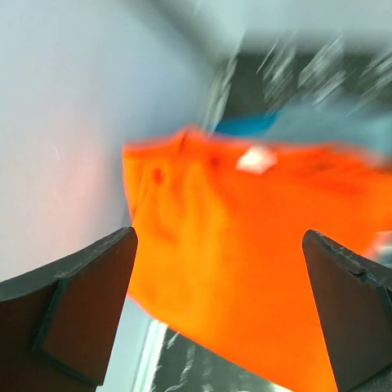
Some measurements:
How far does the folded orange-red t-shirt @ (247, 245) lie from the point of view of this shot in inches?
10.7 inches.
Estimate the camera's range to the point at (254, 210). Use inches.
10.8 inches.
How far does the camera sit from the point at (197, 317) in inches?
11.0 inches.
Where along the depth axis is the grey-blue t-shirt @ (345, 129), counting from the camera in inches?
11.3 inches.
